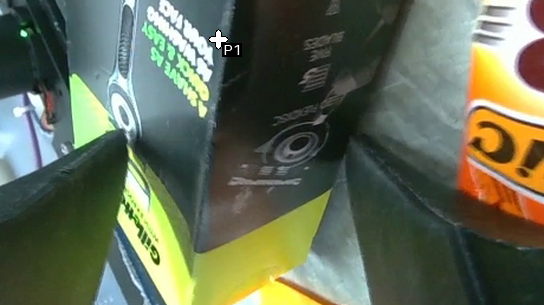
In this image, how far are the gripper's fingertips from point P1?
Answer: Straight-line range from the fingertips to point P1: 0.063 meters.
